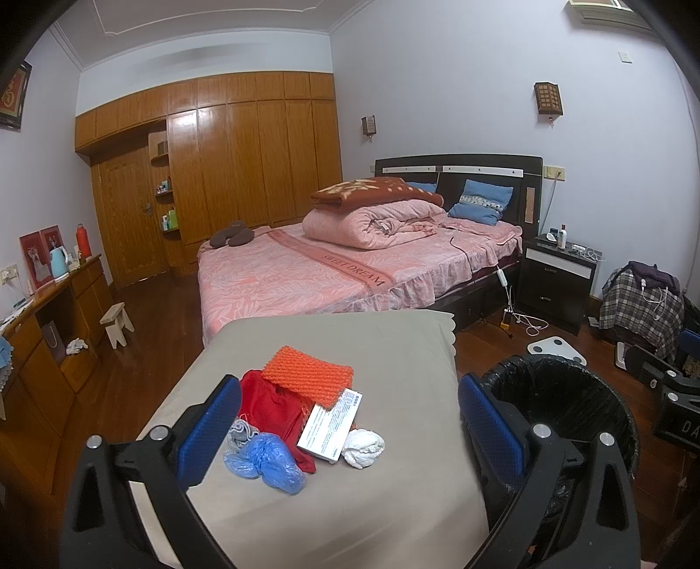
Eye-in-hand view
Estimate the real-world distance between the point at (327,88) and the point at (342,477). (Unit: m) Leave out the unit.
4.07
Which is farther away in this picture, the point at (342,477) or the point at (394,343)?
point at (394,343)
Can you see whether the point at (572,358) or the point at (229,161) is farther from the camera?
point at (229,161)
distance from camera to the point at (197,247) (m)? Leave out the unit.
2.84
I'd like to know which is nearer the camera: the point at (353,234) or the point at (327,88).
point at (353,234)
